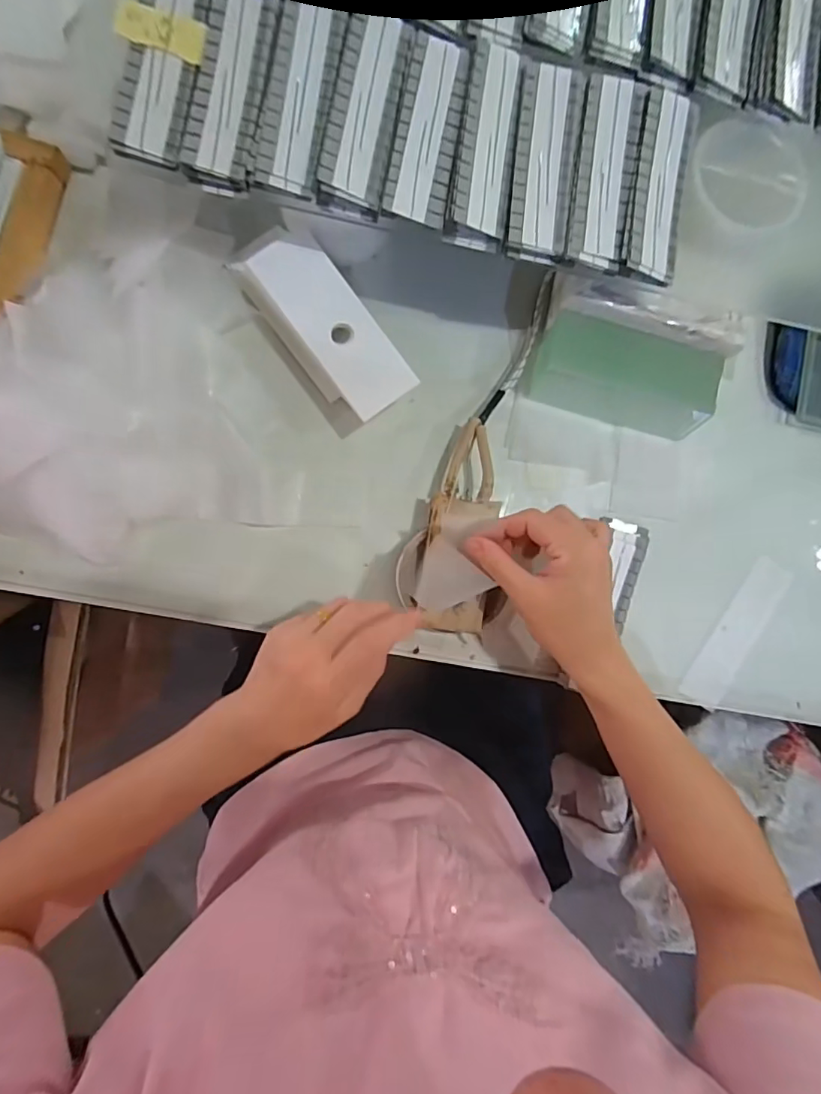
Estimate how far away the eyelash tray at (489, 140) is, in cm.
34.7
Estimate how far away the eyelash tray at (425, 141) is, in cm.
34.3
